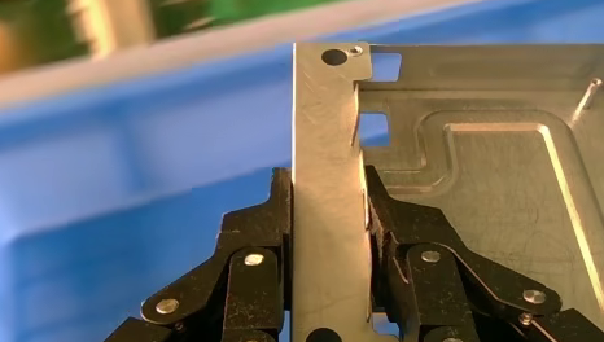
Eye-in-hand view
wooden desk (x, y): not in frame
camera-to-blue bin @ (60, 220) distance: 32.3 centimeters
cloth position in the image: not in frame
